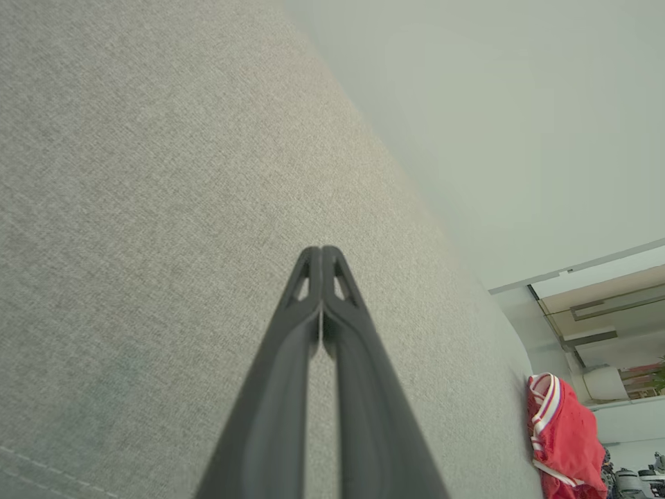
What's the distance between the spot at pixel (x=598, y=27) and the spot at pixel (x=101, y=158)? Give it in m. 0.766m.
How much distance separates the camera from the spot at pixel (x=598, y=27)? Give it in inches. 22.0in.
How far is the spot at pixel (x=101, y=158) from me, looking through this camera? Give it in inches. 5.6in.
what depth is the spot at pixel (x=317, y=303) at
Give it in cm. 7.8cm.
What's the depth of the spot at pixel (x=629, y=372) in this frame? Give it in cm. 342.9cm.
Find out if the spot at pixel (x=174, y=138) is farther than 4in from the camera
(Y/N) Y.
